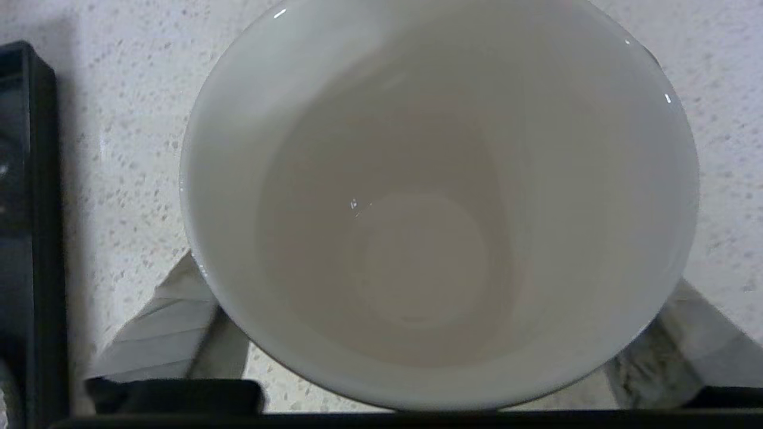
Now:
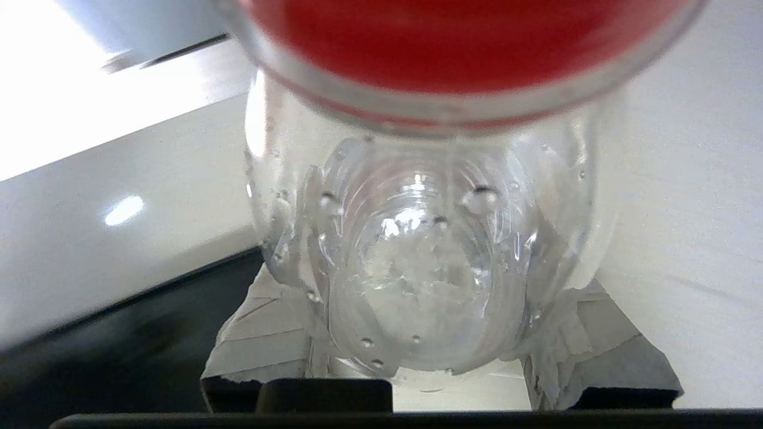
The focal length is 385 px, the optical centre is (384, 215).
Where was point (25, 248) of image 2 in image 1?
out of view
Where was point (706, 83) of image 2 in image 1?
out of view
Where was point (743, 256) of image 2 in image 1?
out of view
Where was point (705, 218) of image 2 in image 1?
out of view
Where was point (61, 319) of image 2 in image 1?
out of view
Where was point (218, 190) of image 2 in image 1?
out of view
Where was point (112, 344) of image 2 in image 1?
out of view
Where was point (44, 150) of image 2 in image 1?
out of view
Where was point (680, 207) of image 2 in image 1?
out of view
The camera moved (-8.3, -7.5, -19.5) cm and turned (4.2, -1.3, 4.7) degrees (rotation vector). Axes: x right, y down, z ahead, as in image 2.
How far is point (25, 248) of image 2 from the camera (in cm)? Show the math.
Match in image 1: out of view, so can't triangulate
Depth by eye ≈ 40.4 cm
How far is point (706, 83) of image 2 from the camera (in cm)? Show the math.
Match in image 1: out of view, so can't triangulate
Depth by eye ≈ 41.6 cm
